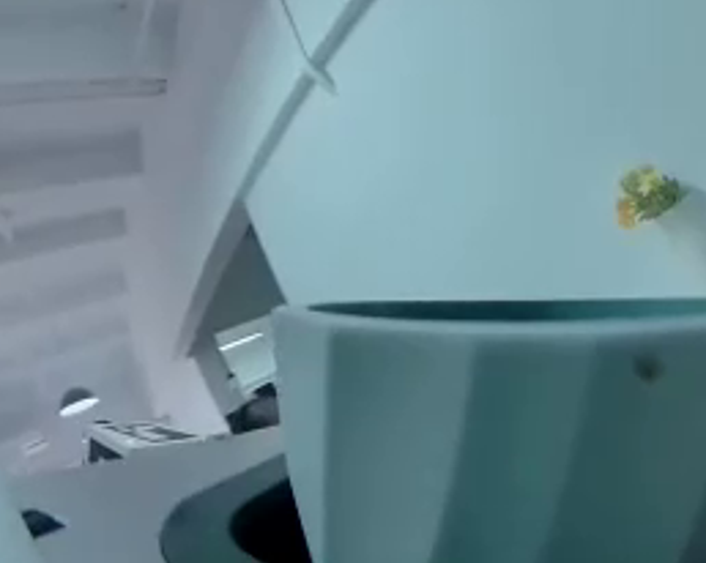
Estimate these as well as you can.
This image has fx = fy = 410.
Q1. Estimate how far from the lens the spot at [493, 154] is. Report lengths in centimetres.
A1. Around 105.3 cm.

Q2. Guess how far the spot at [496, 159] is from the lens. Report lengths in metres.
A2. Around 1.051 m.

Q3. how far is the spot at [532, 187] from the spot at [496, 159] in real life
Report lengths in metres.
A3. Around 0.134 m.

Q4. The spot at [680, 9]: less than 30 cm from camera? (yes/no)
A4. No.

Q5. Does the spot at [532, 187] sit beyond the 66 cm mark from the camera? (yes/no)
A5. Yes.

